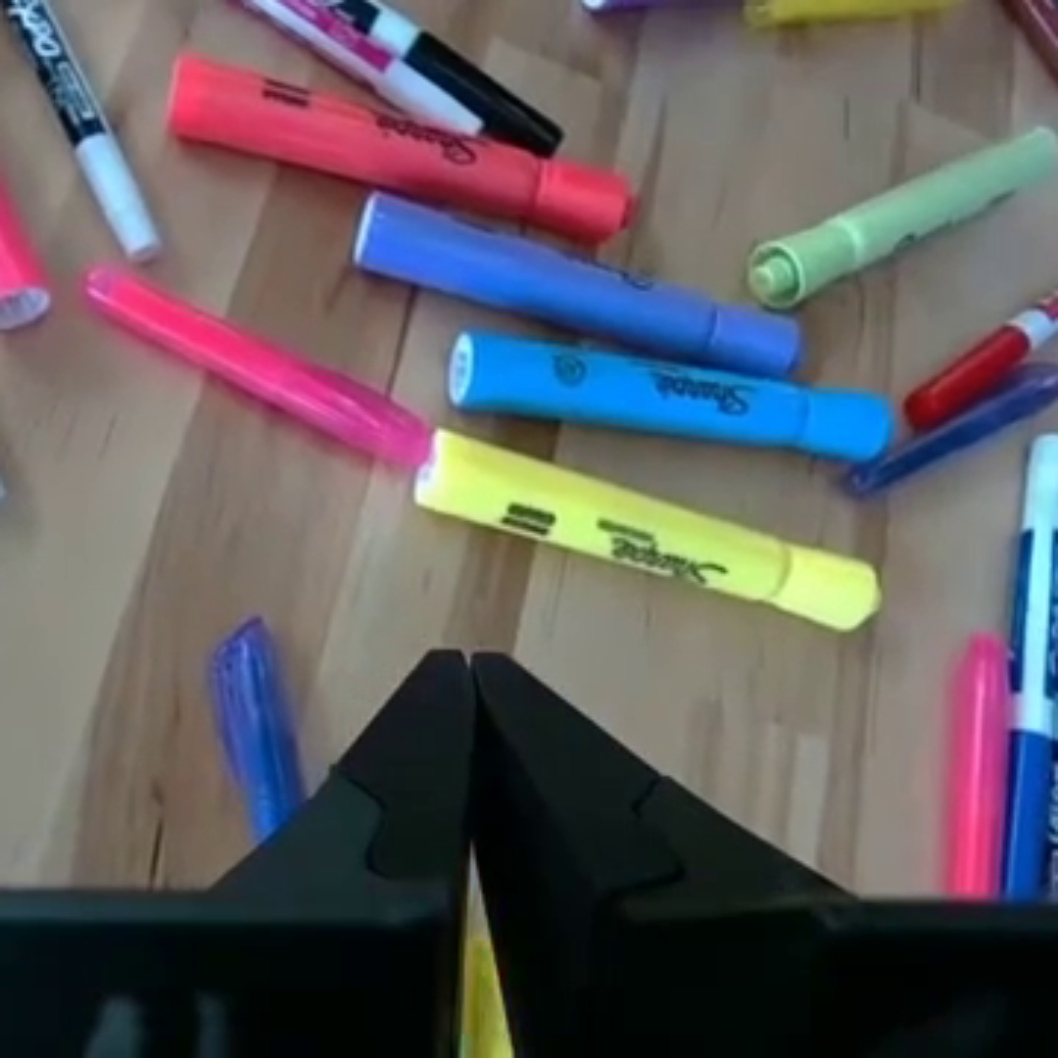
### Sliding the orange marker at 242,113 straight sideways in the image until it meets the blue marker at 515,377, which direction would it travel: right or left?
right

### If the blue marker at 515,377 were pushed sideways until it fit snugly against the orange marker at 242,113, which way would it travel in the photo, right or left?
left

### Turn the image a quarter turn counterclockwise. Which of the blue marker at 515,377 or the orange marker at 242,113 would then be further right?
the blue marker

